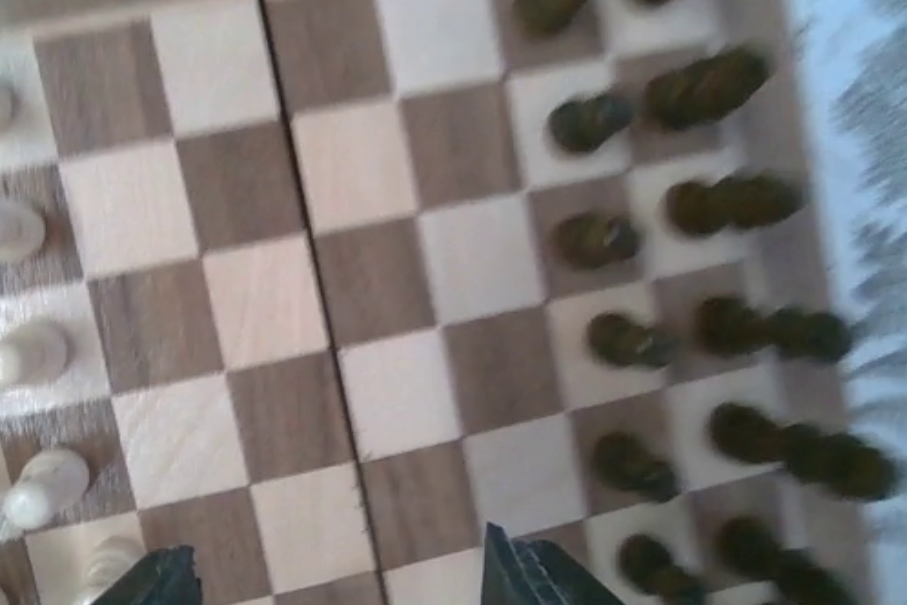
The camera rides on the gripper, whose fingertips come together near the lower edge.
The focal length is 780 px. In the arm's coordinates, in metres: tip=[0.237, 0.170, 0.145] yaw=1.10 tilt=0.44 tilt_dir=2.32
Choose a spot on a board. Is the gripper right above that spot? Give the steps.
Board: pixel (295, 325)
Going straight down, the gripper lands at: (296, 430)
Offset right in the picture ≈ -0.001 m
Offset up in the picture ≈ 0.028 m
Picture right, in the arm's axes = (cos(yaw), sin(yaw)) = (cos(1.10), sin(1.10)) = (0.454, 0.891)
Picture up, in the arm's axes = (-sin(yaw), cos(yaw)) = (-0.891, 0.454)
Move = offset right × picture right + offset up × picture up = -0.001 × (0.454, 0.891) + 0.028 × (-0.891, 0.454) = (-0.025, 0.012) m
New position = tip + move = (0.237, 0.170) + (-0.025, 0.012) = (0.212, 0.182) m
Length of the move = √((-0.025)² + 0.012²) = 0.028 m
Lined up (within 0.02 m)? 0.028 ≥ 0.02, so no
